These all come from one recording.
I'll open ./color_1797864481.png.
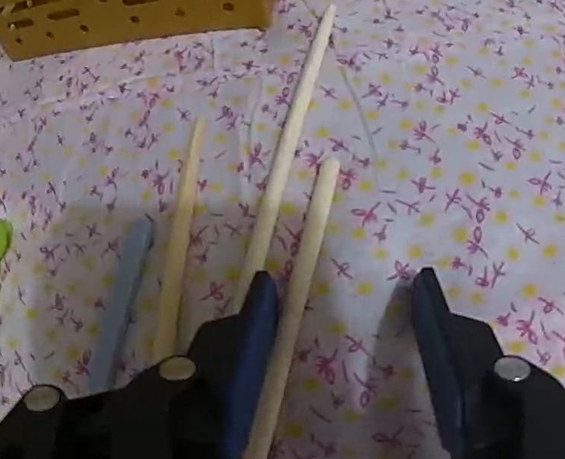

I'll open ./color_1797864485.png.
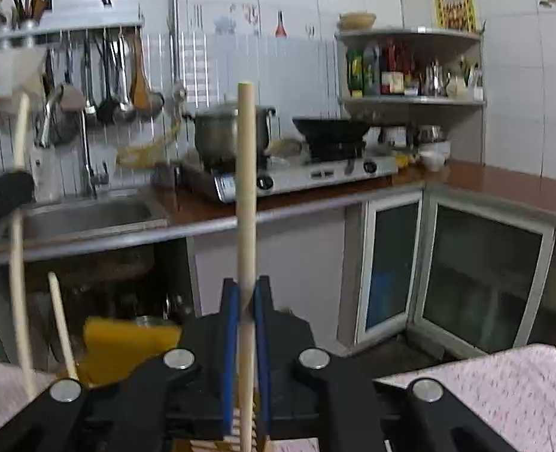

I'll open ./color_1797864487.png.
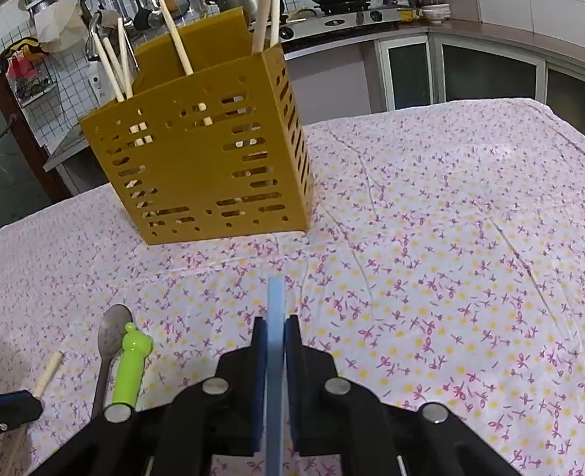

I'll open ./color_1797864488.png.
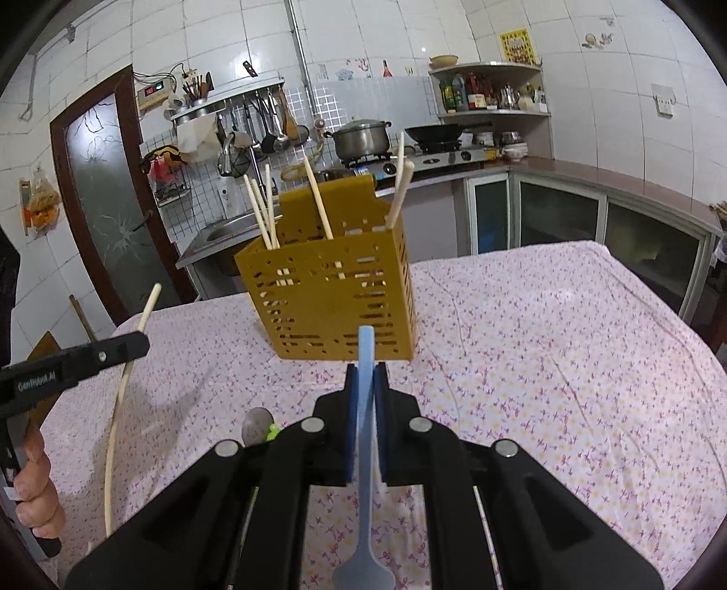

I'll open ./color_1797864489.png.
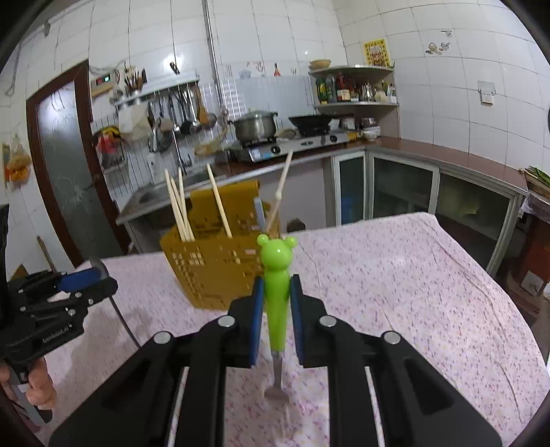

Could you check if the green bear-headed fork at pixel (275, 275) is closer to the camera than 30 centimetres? Yes
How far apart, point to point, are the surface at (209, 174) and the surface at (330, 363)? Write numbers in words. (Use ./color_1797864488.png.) One hundred thirty-seven centimetres
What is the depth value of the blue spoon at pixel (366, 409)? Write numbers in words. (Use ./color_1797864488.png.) Eleven centimetres
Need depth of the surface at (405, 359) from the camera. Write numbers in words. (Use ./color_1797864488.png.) Twenty-seven centimetres
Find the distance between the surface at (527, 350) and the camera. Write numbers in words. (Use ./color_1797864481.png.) Eleven centimetres
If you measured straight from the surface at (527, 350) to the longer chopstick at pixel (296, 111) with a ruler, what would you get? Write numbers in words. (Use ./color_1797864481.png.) Eleven centimetres
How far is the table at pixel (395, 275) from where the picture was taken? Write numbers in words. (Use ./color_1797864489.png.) Twenty-nine centimetres
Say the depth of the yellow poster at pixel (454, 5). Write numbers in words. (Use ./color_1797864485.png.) One hundred fifty centimetres
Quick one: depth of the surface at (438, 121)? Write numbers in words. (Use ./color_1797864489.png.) One hundred eleven centimetres
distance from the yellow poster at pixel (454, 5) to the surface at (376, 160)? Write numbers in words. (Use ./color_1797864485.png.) One hundred nine centimetres
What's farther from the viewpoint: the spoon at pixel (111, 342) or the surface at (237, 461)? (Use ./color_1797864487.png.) The spoon at pixel (111, 342)
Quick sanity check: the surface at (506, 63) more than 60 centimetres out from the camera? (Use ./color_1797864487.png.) Yes
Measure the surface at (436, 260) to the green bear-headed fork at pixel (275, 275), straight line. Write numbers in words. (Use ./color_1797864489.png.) Thirty-three centimetres
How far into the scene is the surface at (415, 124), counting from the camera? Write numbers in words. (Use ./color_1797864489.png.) One hundred thirty-one centimetres
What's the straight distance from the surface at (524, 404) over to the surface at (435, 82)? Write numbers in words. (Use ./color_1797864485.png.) One hundred fifty-three centimetres
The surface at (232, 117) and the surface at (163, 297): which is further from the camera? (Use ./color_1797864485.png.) The surface at (163, 297)
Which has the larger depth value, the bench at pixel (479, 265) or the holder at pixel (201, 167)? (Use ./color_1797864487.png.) The holder
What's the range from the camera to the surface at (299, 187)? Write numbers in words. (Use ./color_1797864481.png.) Fifteen centimetres
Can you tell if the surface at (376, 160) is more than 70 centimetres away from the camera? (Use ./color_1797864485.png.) Yes
